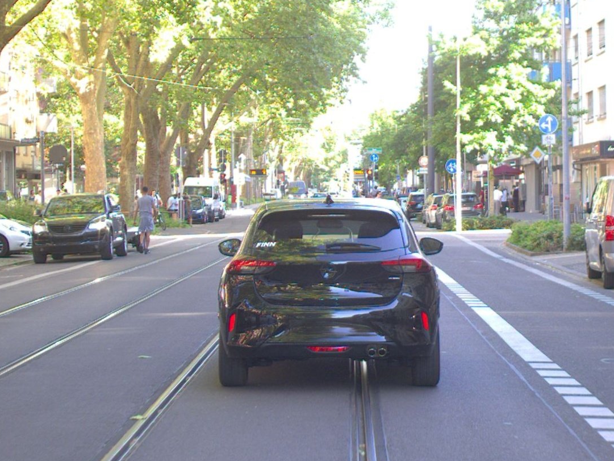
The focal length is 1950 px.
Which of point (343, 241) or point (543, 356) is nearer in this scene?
point (343, 241)

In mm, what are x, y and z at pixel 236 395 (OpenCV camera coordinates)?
(-522, 1218, 14495)

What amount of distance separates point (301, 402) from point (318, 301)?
734 millimetres

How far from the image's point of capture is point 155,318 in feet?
75.9

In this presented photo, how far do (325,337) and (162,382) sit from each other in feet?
6.87

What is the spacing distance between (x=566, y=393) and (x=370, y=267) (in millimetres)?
1998

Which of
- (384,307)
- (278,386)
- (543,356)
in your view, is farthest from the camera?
(543,356)

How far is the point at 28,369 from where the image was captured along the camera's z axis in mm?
17309

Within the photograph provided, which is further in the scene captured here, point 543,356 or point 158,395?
point 543,356

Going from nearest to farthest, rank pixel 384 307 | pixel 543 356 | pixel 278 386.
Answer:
pixel 384 307
pixel 278 386
pixel 543 356

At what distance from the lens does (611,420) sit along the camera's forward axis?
43.5 ft

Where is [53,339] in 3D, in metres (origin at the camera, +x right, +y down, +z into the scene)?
(-2.64, 1.12, 20.30)

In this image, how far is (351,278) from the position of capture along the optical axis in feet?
46.2

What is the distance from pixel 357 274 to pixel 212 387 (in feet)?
5.63

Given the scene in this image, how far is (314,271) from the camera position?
46.1 feet

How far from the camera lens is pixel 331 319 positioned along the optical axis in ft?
46.0

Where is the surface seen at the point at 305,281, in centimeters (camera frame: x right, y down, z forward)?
(-1, 36, 1414)

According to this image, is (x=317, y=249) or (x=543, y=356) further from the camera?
(x=543, y=356)

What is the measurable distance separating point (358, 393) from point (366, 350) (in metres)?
0.66

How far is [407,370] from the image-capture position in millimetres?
14431

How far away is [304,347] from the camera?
1408 centimetres

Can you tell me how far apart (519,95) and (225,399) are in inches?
2552

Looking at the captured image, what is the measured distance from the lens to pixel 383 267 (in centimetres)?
1410
